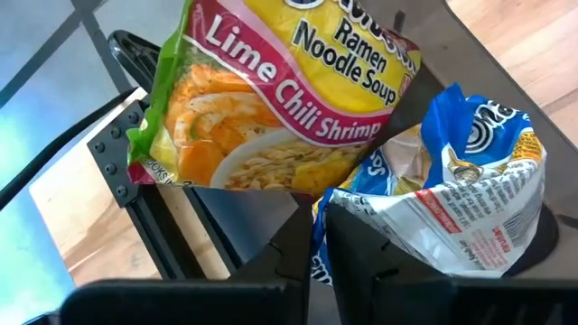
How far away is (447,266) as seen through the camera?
9.9 centimetres

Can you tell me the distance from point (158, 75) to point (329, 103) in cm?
6.2

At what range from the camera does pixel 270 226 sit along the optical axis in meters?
0.209

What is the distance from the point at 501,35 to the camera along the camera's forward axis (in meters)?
0.168

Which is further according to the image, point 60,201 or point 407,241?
point 60,201

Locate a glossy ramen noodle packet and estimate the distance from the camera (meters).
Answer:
[281, 99], 0.105 meters

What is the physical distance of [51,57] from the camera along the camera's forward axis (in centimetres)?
143.1

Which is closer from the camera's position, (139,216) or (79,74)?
(139,216)

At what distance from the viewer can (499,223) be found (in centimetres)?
9.7

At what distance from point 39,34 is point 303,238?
1.980m

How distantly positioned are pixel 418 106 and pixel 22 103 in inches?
79.61

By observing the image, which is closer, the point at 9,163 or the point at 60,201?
the point at 60,201

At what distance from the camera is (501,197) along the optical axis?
0.303 feet

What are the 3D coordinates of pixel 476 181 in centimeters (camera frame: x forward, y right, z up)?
(9.1, 5.8, -0.5)

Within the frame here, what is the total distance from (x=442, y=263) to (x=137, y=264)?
24.5 centimetres

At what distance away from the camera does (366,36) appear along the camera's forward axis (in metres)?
0.112

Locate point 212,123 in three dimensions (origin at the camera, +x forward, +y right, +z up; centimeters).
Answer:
(10.3, -2.8, 1.5)

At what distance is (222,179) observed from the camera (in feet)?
0.369
